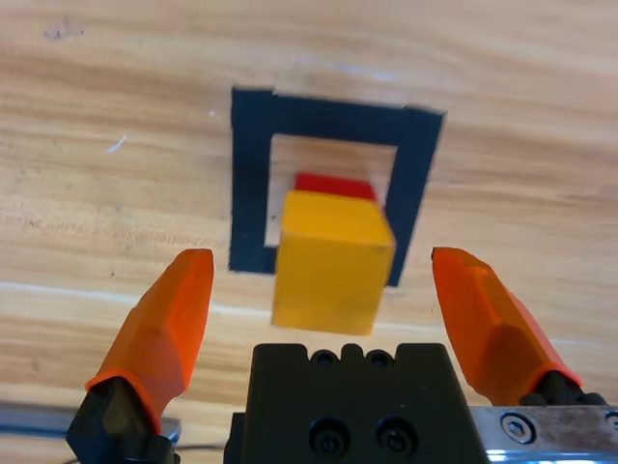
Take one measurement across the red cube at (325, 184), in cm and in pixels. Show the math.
Real size ≈ 4.2 cm
Edge pixels: (294, 180), (373, 191)
Size in pixels = √((373 − 294)² + (191 − 180)²) = 80 px
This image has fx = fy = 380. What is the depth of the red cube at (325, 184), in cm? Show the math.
Depth = focal length × real size ÷ size in pixels = 380 × 4.2 ÷ 80 = 19.9 cm
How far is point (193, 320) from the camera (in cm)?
11.8
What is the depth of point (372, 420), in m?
0.067
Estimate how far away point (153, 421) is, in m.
0.089
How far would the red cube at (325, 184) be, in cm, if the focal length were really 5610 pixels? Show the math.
Depth = focal length × real size ÷ size in pixels = 5610 × 4.2 ÷ 80 = 294.5 cm
